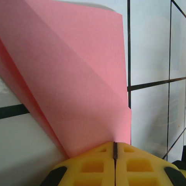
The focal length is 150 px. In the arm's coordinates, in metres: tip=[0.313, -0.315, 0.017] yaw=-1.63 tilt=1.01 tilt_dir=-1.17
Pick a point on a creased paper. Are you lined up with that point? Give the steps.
Creased paper: pixel (79, 85)
Going straight down, the gripper lands at: (104, 146)
Offset right in the picture ≈ -0.023 m
Offset up in the picture ≈ 0.040 m
Picture right, in the arm's axes = (cos(yaw), sin(yaw)) = (cos(-1.63), sin(-1.63)) = (-0.059, -0.998)
Picture up, in the arm's axes = (-sin(yaw), cos(yaw)) = (0.998, -0.059)
Move = offset right × picture right + offset up × picture up = -0.023 × (-0.059, -0.998) + 0.040 × (0.998, -0.059) = (0.041, 0.021) m
New position = tip + move = (0.313, -0.315) + (0.041, 0.021) = (0.354, -0.294) m
Length of the move = √(0.041² + 0.021²) = 0.046 m
Lined up (within 0.02 m)? 0.046 ≥ 0.02, so no
